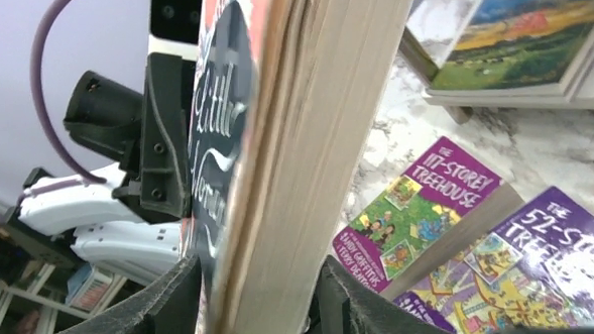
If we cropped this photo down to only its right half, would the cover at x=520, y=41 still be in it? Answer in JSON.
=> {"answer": "yes"}
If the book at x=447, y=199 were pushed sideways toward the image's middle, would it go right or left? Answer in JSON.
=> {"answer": "left"}
